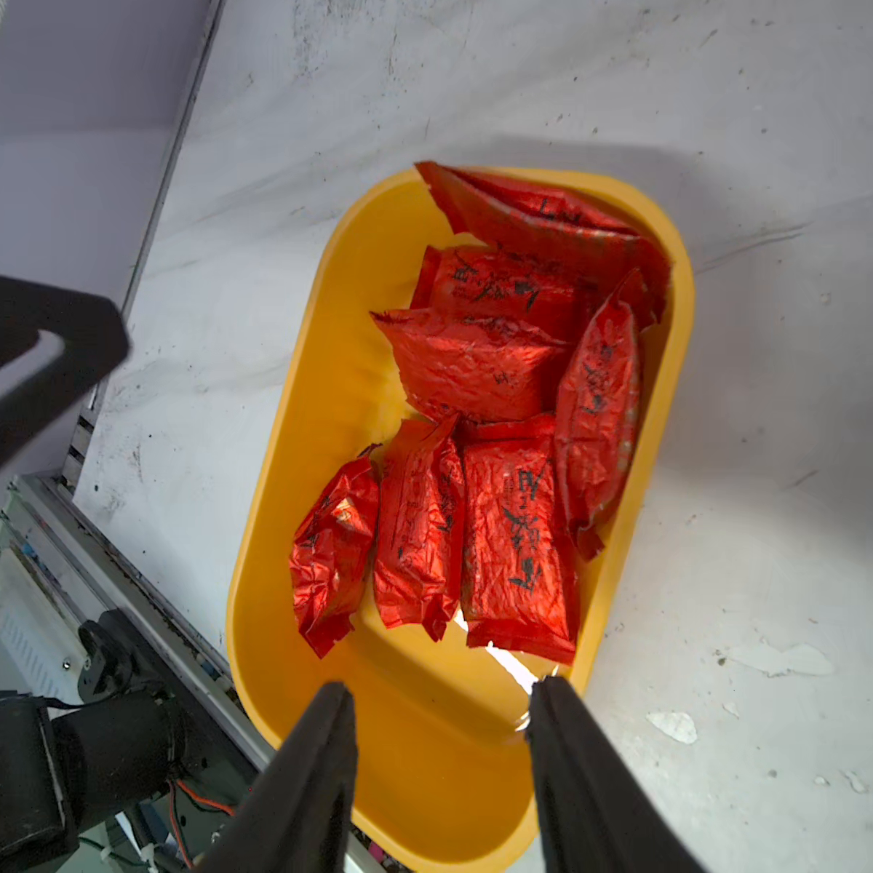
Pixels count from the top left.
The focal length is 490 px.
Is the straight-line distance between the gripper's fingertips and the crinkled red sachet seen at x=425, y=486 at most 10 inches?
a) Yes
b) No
a)
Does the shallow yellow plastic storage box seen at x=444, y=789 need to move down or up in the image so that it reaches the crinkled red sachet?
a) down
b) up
b)
